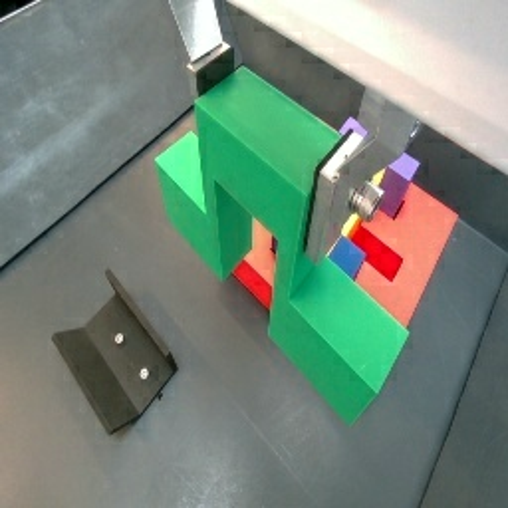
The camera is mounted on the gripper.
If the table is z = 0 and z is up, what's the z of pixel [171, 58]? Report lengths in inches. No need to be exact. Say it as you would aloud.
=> two inches
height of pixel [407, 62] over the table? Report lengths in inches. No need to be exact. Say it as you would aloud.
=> thirteen inches
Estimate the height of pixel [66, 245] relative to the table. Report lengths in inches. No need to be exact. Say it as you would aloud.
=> zero inches
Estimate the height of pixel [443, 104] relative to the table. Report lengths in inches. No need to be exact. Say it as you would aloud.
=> thirteen inches
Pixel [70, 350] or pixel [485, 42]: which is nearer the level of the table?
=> pixel [70, 350]
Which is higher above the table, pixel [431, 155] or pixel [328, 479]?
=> pixel [431, 155]
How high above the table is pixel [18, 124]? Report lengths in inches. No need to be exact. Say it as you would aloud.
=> three inches
